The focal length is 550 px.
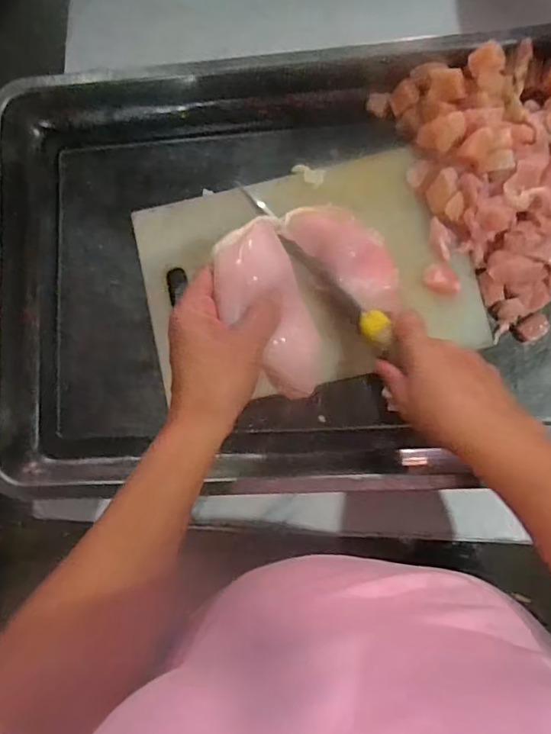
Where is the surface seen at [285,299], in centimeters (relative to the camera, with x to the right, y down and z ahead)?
(0.7, -4.9, 39.5)

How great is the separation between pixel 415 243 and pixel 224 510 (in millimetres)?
299

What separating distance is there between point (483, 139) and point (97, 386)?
1.361 feet

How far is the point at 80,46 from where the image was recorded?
22.44 inches

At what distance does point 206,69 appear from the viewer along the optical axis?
0.514m

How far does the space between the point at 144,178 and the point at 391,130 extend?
0.798 feet

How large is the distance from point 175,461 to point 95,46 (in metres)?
0.469

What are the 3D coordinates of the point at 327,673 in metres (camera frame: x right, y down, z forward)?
(0.021, 0.124, 0.222)

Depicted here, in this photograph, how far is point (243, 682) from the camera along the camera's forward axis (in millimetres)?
216

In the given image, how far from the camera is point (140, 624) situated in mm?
308

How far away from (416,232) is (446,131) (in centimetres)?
8.6

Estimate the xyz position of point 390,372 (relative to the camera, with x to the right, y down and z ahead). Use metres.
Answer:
(0.090, 0.004, 0.429)

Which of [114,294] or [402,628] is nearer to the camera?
[402,628]

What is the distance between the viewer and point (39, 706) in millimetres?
278

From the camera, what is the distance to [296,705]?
206 millimetres

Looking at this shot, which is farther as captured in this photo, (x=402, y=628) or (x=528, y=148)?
(x=528, y=148)

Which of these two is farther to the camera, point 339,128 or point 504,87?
point 339,128

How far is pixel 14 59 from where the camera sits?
0.914 metres

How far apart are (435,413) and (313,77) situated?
1.121ft

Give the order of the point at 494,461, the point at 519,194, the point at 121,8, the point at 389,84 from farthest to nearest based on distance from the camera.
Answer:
the point at 121,8 > the point at 389,84 > the point at 519,194 > the point at 494,461

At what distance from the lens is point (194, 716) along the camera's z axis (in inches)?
7.81

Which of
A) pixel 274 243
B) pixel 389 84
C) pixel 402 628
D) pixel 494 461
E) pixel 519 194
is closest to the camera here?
pixel 402 628

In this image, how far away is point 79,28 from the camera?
56.8cm
